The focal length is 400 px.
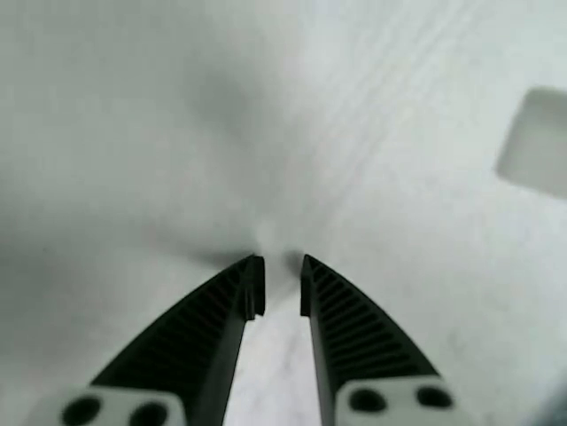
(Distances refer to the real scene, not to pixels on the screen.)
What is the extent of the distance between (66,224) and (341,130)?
0.351ft

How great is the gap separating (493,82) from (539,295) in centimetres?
9.5

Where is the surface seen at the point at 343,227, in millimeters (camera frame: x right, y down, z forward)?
(24, 6, 159)

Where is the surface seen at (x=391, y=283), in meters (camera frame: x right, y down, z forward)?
(0.046, 0.030, 0.169)

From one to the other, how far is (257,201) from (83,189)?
0.063 m

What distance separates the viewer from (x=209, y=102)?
14.0cm

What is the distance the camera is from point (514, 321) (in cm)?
18.0

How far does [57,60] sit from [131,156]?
3.7 centimetres

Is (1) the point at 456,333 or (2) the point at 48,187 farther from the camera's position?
(1) the point at 456,333

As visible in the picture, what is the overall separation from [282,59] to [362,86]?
0.030 m

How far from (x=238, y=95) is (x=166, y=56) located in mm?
26

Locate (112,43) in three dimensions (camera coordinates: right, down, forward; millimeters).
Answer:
(-56, -55, 131)

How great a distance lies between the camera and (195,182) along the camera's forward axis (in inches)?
5.82

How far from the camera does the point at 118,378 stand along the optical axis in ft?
0.266

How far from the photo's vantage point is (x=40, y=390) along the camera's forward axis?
168 millimetres

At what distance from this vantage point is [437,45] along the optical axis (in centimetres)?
14.2

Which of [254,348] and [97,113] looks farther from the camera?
[254,348]

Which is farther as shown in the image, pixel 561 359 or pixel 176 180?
pixel 561 359

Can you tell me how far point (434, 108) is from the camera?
149 mm

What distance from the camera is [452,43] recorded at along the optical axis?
0.467ft

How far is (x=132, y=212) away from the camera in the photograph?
0.149 m
